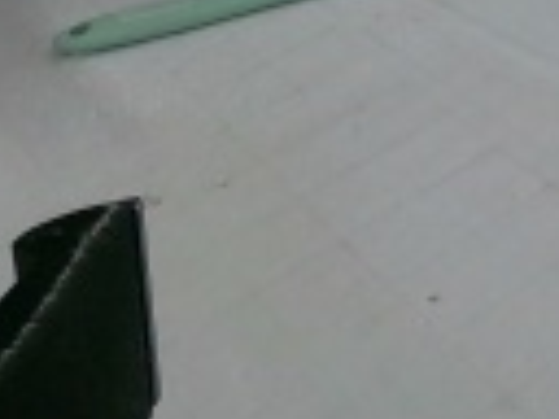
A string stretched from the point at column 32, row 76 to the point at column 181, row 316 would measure 5 inches.
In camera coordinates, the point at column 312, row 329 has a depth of 8 inches.
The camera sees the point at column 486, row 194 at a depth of 9 inches.
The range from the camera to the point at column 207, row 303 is 9 inches.
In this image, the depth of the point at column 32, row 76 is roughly 12 inches.
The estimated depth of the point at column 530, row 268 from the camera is 8 inches.
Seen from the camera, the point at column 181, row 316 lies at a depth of 9 inches.
